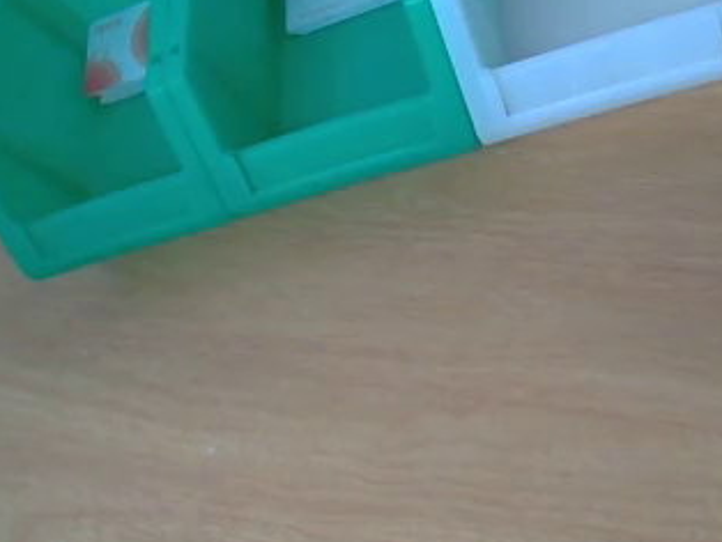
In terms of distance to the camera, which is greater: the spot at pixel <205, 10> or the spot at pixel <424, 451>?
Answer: the spot at pixel <205, 10>
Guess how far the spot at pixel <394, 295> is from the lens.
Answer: around 405 millimetres
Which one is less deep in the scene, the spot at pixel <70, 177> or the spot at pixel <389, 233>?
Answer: the spot at pixel <389, 233>
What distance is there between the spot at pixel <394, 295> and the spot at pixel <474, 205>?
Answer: around 54 millimetres
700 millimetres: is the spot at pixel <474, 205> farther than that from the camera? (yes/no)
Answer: no
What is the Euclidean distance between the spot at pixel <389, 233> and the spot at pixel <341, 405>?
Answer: around 82 millimetres
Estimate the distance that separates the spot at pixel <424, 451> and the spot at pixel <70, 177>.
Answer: around 255 millimetres
